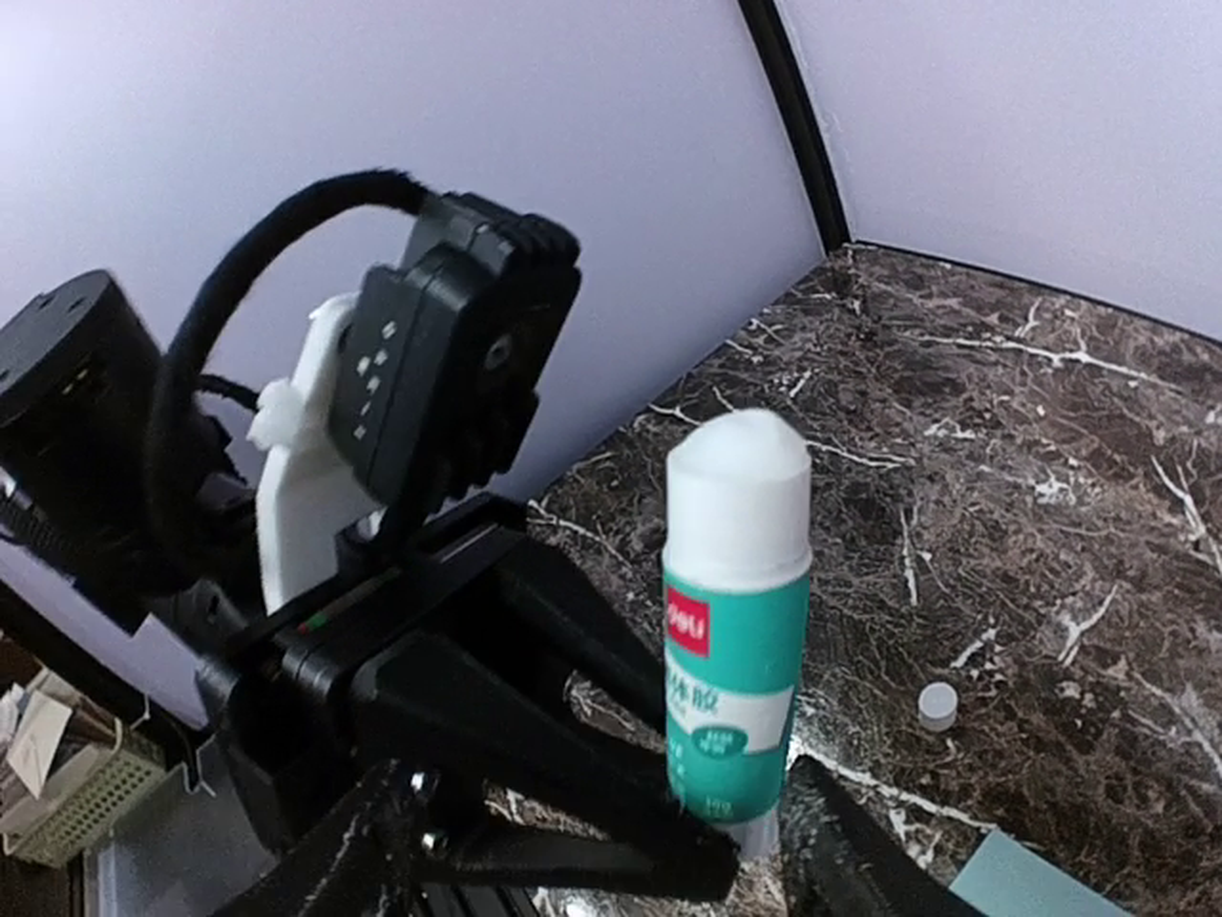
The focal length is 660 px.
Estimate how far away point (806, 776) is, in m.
0.09
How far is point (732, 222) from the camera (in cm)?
71.5
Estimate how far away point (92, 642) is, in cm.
50.7
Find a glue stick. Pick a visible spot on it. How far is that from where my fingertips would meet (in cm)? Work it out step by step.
Where the fingertips would meet: pixel (595, 792), depth: about 9.4 cm
Glue stick: pixel (736, 554), depth: about 8.9 cm
Forward = object depth - fingertip depth = 8.9 - 9.4 = -0.5 cm
Right of the fingertips: about 1.9 cm
Down from the fingertips: about -3.9 cm
Straight-line distance = sqrt(forward^2 + right^2 + down^2) = sqrt((-0.5)^2 + 1.9^2 + (-3.9)^2) = 4.4 cm
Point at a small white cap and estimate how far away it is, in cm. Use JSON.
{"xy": [940, 702], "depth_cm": 32.4}
